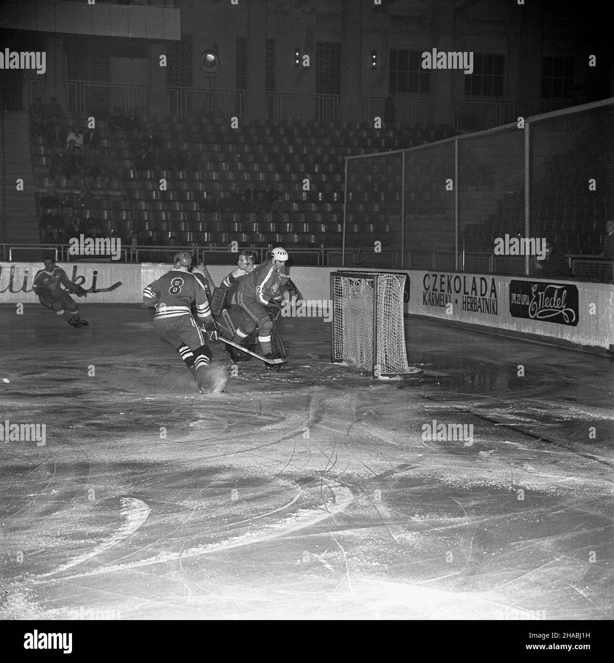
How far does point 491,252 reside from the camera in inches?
652

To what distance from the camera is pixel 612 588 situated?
4133 millimetres

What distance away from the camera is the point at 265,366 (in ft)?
38.3

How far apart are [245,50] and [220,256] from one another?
513 inches

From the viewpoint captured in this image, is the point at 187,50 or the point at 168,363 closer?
the point at 168,363

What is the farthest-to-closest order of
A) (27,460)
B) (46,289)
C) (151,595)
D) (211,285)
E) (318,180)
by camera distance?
(318,180) → (46,289) → (211,285) → (27,460) → (151,595)

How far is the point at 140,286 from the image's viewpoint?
2312cm

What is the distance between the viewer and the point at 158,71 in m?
31.6

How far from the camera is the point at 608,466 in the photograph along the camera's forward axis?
255 inches

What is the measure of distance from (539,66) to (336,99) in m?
9.17

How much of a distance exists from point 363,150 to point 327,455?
2384 cm

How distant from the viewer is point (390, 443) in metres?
7.21

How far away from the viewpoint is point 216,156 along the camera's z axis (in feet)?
92.9

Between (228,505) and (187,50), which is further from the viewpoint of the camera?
(187,50)

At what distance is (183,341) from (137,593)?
568cm

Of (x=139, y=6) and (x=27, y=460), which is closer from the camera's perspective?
(x=27, y=460)

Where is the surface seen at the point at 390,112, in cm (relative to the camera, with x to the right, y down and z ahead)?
(317, -828, 3112)

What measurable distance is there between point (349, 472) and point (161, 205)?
21124 millimetres

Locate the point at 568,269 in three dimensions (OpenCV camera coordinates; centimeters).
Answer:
(438, -104, 1377)

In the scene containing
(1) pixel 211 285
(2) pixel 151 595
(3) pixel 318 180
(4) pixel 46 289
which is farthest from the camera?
(3) pixel 318 180

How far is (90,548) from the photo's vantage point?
15.3 ft

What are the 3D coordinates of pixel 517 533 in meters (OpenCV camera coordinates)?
(1.26, 1.21, 4.93)

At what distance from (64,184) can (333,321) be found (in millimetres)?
17115
